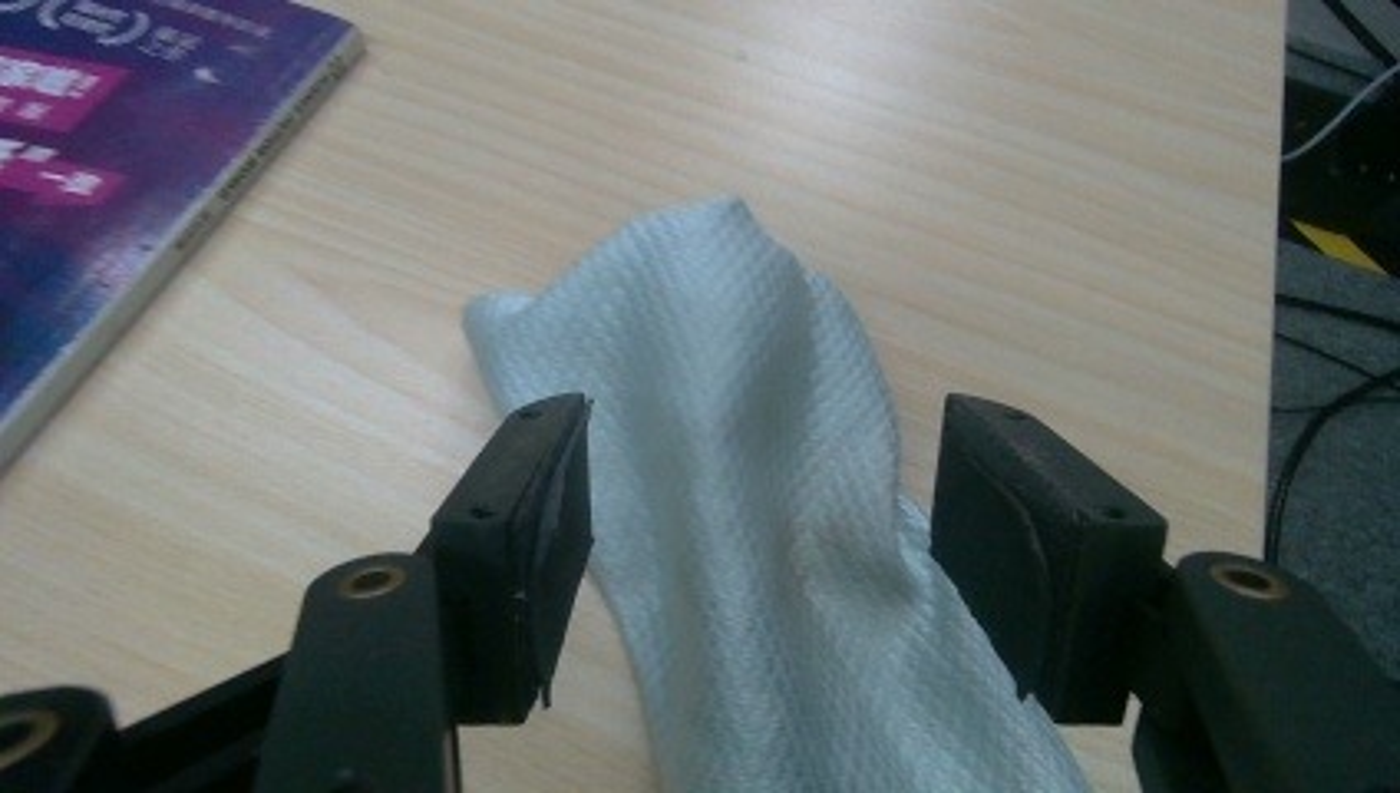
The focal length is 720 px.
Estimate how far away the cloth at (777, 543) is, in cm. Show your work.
Actual span ≈ 6.4 cm
Edges: (618, 622), (897, 485)
Span in pixels = sqrt((897 - 618)^2 + (622 - 485)^2) = 311 px
Depth = focal length * actual span / span in pixels = 720 * 6.4 / 311 = 14.8 cm
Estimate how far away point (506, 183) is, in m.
0.190
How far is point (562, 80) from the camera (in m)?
0.208
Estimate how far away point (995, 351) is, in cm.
17.6
